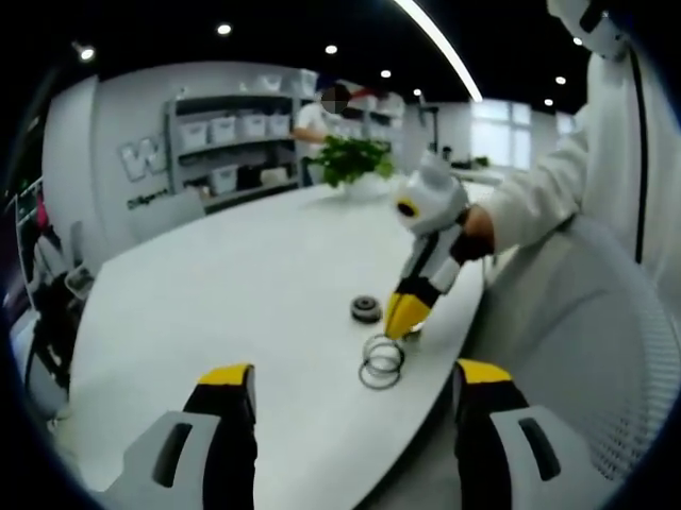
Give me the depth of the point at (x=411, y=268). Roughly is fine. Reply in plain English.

Close to 25 centimetres.

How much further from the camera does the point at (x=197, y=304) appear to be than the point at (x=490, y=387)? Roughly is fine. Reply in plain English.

The point at (x=197, y=304) is farther by 27 centimetres.

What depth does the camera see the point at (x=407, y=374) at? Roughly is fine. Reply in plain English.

It's about 22 centimetres away.

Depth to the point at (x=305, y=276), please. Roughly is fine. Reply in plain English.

I'd say 41 centimetres.

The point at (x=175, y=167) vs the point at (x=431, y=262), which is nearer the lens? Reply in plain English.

The point at (x=431, y=262) is nearer the lens.

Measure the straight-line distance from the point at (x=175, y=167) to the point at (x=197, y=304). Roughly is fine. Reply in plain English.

~194 centimetres

